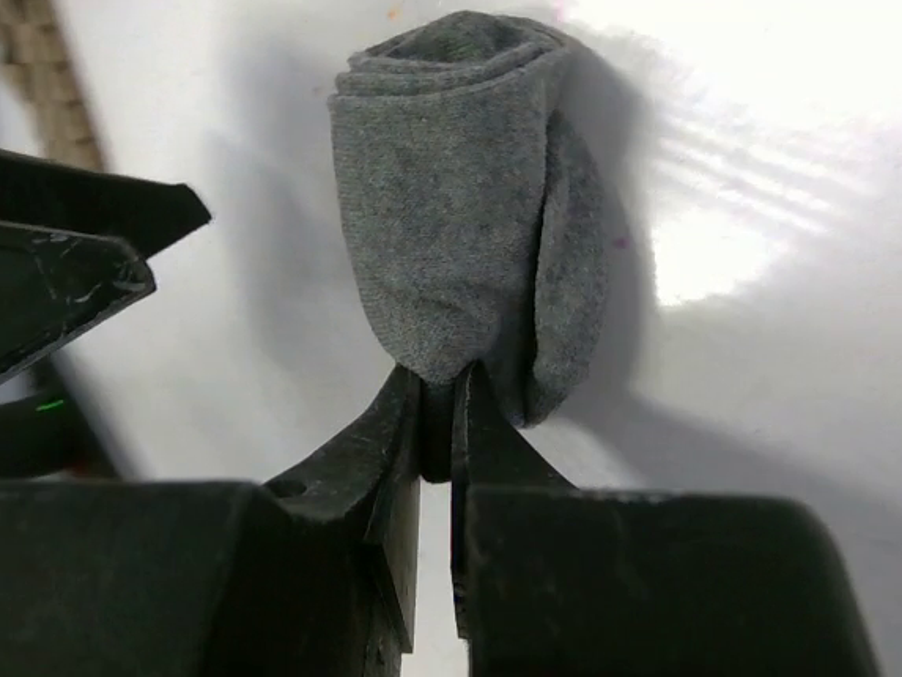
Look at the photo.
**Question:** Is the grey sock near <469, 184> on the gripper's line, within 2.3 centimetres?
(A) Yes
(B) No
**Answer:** B

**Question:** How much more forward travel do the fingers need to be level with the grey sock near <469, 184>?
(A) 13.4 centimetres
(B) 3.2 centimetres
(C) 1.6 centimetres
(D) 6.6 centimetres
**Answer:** C

